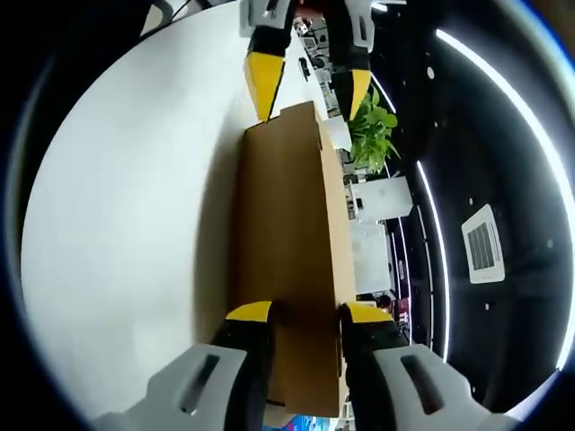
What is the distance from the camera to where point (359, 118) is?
2.069ft

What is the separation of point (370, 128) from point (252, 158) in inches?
25.18

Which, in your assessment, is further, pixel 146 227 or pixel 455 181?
pixel 455 181

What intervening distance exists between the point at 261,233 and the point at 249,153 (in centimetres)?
10.0

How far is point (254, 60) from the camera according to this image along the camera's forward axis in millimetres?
81

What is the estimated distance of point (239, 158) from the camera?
0.660 feet

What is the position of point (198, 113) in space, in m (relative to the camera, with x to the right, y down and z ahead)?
(-0.098, -0.101, 0.141)

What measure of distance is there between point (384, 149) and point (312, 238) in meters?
0.727

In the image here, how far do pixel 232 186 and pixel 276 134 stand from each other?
0.070 meters

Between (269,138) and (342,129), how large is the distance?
2.010 feet

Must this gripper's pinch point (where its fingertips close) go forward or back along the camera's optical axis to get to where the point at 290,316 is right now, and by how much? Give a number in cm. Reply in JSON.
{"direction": "back", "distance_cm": 2.1}

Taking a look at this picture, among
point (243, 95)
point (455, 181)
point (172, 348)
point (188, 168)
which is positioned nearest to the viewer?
point (172, 348)

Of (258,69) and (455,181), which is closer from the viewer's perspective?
(258,69)

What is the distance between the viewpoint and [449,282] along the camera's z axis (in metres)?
2.839

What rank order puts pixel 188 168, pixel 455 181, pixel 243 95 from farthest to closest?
pixel 455 181, pixel 243 95, pixel 188 168

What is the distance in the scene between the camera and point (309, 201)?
0.132 metres

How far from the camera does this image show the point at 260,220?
14.5cm

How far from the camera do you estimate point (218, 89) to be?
6.68 inches

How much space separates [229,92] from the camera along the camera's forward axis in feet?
0.623

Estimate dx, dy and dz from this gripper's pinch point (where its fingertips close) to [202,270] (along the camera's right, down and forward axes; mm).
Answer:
(-89, -15, 3)

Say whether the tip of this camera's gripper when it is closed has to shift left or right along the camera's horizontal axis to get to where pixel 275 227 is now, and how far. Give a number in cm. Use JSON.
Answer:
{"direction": "left", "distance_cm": 3.0}

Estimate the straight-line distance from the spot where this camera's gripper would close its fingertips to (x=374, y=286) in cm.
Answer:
111.7

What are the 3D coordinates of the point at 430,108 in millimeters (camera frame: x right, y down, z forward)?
(2437, -2079, 2462)

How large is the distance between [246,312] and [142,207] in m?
0.092

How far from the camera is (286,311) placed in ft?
0.359

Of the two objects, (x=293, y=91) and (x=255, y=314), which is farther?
(x=293, y=91)

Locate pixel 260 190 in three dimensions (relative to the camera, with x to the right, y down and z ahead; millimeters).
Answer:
(-33, -24, 156)
